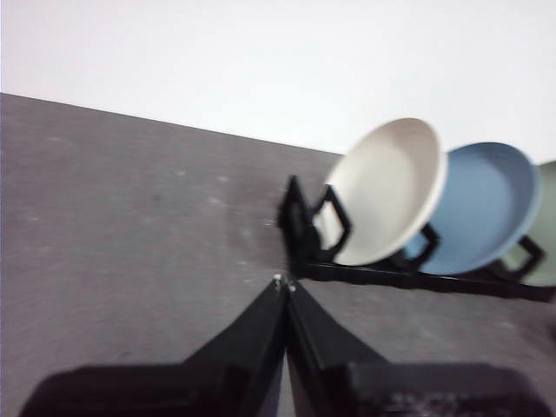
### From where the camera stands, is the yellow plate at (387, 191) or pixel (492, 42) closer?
Looks like the yellow plate at (387, 191).

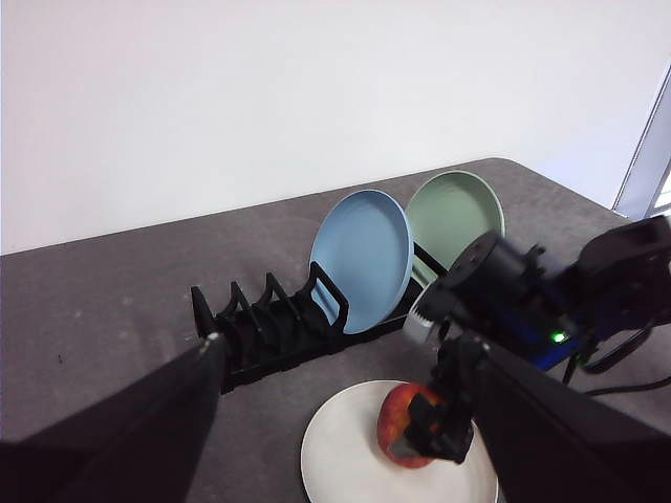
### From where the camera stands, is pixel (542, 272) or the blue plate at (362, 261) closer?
Looks like pixel (542, 272).

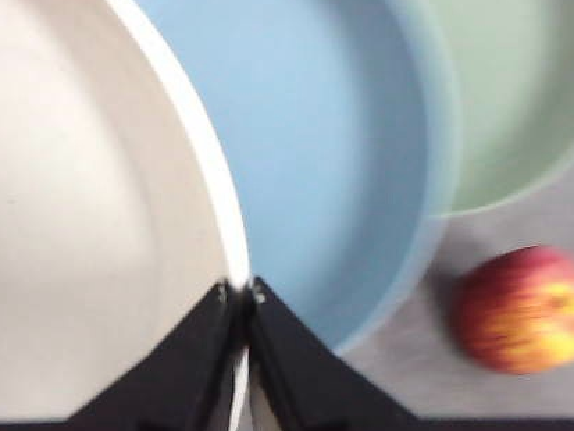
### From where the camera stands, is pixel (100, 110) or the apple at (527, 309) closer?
Looks like pixel (100, 110).

